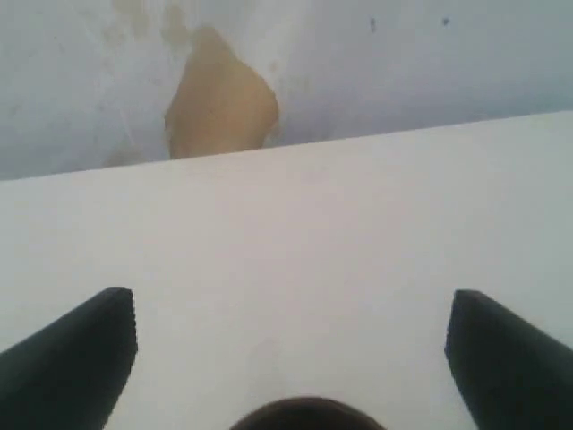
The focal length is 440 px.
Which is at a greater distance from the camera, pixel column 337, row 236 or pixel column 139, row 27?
That's pixel column 139, row 27.
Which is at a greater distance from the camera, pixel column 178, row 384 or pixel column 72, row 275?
That's pixel column 72, row 275.
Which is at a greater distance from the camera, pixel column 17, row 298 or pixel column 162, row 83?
That's pixel column 162, row 83.
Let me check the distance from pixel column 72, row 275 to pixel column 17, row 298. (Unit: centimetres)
4 cm or so.
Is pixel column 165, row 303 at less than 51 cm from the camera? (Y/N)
Y.
